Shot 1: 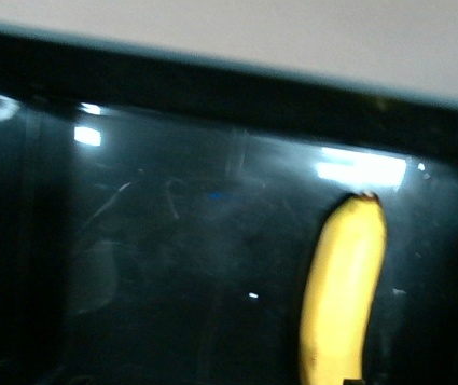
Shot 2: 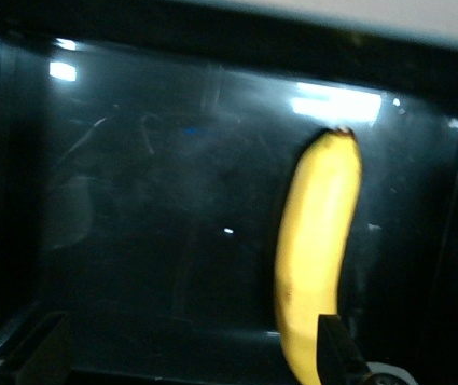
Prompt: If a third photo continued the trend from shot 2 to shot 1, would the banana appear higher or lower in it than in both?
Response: lower

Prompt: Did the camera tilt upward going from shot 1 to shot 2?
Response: no

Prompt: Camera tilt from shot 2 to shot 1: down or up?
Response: up

